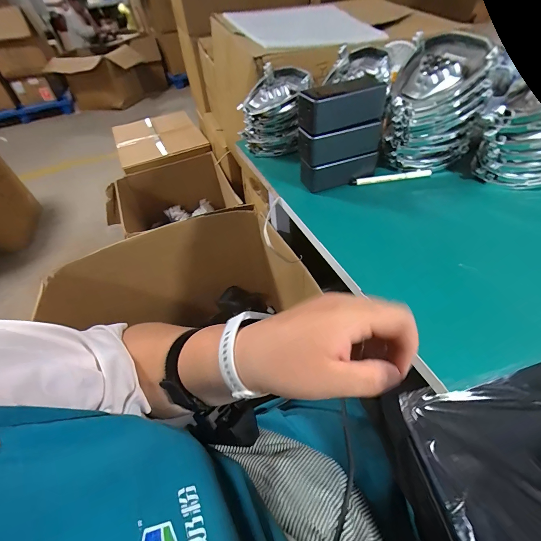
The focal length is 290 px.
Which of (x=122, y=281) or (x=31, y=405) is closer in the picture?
(x=31, y=405)

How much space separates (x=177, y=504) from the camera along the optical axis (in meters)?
0.20

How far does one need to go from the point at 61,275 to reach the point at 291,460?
0.77 metres

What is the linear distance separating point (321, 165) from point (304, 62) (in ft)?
1.12

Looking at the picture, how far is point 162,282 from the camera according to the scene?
3.085ft

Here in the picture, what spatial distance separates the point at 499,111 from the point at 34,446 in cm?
63.9

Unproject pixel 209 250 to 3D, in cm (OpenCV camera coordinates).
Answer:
(-19.1, -6.4, 91.8)

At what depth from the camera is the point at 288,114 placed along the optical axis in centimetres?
57.6

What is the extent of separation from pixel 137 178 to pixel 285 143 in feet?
3.73

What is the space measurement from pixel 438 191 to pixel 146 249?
0.76m

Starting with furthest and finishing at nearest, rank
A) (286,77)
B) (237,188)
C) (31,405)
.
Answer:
1. (237,188)
2. (286,77)
3. (31,405)

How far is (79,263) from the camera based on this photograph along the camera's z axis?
2.675 ft

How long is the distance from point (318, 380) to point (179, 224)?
78.3 cm

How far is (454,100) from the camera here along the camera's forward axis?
46.1cm

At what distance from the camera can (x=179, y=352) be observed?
26.4 cm

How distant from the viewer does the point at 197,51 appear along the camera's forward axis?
1.41 m

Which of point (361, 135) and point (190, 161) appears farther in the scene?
point (190, 161)

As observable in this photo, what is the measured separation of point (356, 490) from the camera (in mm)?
364

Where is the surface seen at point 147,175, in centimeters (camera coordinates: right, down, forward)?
(-62.8, -48.2, 149.3)

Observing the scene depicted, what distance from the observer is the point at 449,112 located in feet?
1.54

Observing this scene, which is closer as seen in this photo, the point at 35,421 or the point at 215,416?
the point at 35,421

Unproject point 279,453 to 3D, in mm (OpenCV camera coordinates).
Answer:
(12, 231, 369)

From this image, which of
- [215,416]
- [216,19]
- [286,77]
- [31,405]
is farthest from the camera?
[216,19]
